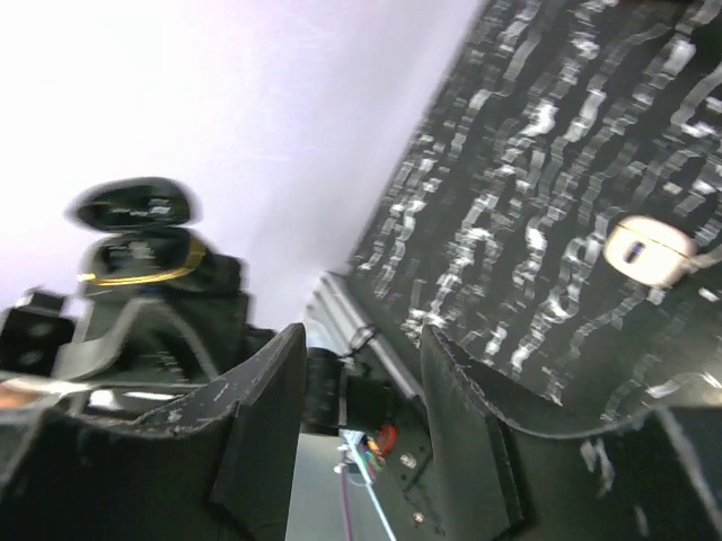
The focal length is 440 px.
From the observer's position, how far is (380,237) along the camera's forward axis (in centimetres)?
67.3

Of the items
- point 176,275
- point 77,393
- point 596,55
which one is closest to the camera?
point 176,275

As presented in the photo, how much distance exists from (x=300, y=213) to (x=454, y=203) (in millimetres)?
277

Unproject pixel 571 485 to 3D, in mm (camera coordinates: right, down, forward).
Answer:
(23, 23, 48)

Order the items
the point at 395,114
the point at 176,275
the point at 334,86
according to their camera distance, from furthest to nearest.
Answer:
the point at 395,114, the point at 334,86, the point at 176,275

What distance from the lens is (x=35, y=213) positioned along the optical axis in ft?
1.937

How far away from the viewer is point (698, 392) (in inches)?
11.28

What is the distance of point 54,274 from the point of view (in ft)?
2.078

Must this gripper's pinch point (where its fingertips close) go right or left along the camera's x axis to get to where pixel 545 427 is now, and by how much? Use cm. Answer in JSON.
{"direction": "right", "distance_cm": 2.7}

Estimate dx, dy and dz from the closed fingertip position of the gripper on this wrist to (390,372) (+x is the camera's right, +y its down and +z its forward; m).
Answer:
(0.033, 0.100, 0.395)

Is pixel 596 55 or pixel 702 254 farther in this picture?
pixel 596 55

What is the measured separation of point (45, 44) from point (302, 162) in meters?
0.343

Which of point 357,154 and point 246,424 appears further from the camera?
point 357,154

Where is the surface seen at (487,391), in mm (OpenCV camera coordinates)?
(24, 23, 86)

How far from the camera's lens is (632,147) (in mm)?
376

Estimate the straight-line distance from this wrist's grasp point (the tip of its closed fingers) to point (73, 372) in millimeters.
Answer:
184

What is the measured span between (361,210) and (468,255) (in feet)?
0.953

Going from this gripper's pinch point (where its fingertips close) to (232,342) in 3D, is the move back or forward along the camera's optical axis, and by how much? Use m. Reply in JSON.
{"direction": "forward", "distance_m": 0.096}

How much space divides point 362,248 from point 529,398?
632 mm

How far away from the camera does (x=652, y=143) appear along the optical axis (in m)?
0.361

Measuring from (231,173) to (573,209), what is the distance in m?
0.475

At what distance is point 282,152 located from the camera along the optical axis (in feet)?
2.200

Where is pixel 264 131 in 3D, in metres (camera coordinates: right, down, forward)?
(-0.148, -0.212, 0.648)

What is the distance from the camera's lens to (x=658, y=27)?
38.9 cm

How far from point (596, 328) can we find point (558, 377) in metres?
0.051

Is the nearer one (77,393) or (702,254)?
(77,393)

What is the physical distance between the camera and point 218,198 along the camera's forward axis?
668mm
